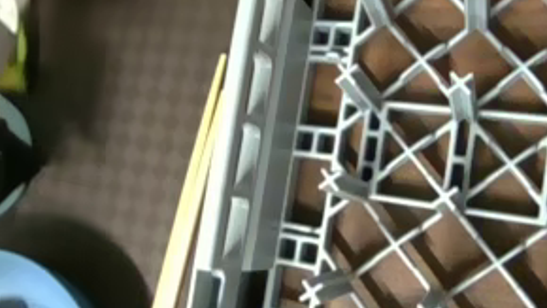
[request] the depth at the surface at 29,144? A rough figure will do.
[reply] Approx. 457 millimeters
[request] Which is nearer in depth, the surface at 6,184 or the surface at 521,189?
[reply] The surface at 521,189
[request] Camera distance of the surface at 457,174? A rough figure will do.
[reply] Approx. 355 millimeters
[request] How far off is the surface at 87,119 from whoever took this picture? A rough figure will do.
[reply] Approx. 449 millimeters
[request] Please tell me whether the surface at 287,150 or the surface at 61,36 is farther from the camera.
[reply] The surface at 61,36
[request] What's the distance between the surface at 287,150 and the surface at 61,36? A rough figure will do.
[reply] Approx. 217 millimeters
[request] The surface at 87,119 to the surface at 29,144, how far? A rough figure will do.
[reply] Approx. 52 millimeters
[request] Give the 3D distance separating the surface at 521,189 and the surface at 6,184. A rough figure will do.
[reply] Approx. 322 millimeters
